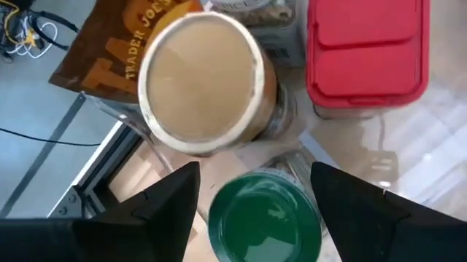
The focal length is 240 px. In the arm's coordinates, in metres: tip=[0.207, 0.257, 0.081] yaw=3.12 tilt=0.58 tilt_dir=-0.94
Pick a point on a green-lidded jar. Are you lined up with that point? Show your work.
Green-lidded jar: at (264, 217)
Going straight down, the gripper lands at: (257, 174)
Error right in the picture ≈ 0.008 m
Error up in the picture ≈ -0.015 m
Picture right, in the arm's axes = (cos(yaw), sin(yaw)) = (cos(3.12), sin(3.12)) = (-1.000, 0.022)
Picture up, in the arm's axes = (-sin(yaw), cos(yaw)) = (-0.022, -1.000)
Move = error right × picture right + error up × picture up = 0.008 × (-1.000, 0.022) + (-0.015) × (-0.022, -1.000) = (-0.008, 0.015) m
Target = tip + move = (0.207, 0.257) + (-0.008, 0.015) = (0.199, 0.272) m
Length of the move = √((-0.008)² + 0.015²) = 0.017 m
Lined up (within 0.02 m)? 0.017 < 0.02, so yes
